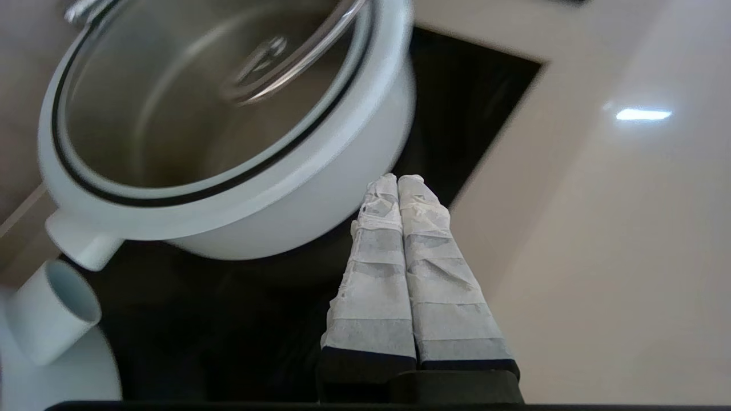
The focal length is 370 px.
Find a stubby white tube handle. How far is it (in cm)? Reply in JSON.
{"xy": [89, 247], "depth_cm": 30.2}
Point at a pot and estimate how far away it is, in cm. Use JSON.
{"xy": [221, 133], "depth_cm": 42.8}
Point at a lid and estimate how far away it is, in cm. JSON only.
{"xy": [161, 138], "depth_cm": 41.9}
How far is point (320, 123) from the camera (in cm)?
24.9
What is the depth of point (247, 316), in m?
0.333
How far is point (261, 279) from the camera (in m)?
0.345
